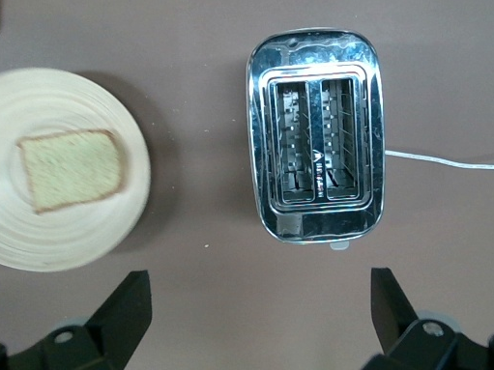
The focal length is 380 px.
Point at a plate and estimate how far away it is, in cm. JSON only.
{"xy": [19, 103], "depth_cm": 57.4}
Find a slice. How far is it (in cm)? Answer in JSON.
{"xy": [73, 167], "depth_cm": 59.8}
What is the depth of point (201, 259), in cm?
63.3
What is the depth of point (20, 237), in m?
0.60
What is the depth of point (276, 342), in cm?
65.3
